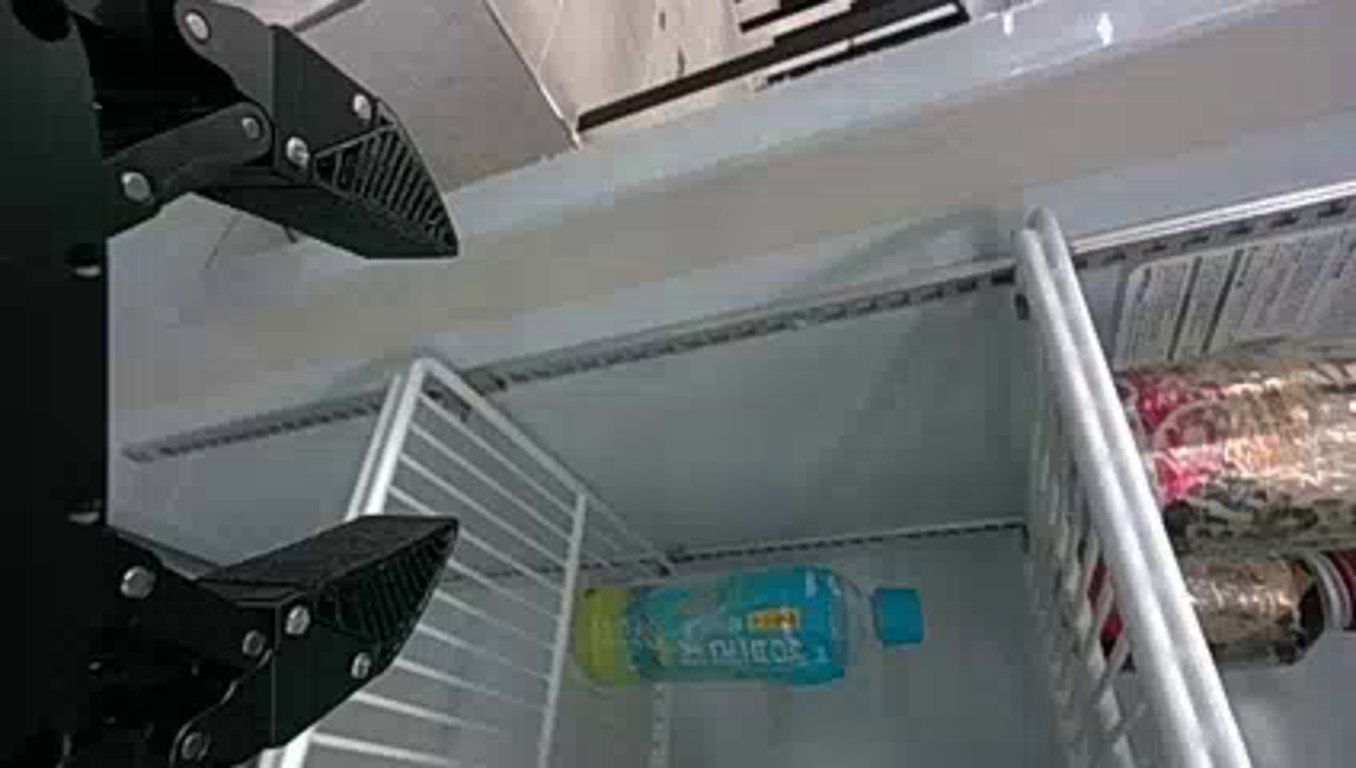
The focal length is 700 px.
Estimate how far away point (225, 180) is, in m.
0.123
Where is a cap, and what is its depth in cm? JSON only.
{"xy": [897, 606], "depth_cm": 37.9}
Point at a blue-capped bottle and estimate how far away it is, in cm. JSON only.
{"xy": [775, 625], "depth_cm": 38.1}
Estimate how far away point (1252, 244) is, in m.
0.270
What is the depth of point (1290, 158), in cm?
23.8
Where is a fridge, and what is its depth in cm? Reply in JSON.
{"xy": [788, 312], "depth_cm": 31.5}
